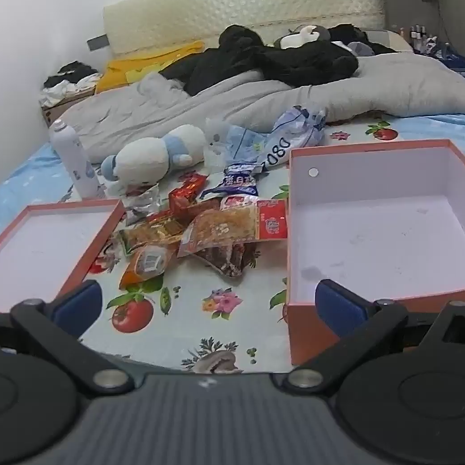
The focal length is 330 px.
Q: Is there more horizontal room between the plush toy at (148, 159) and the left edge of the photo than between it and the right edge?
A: no
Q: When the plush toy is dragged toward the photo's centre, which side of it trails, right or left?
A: left
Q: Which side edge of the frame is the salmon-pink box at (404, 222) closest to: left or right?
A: right
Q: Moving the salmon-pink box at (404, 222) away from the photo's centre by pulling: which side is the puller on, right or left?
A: right
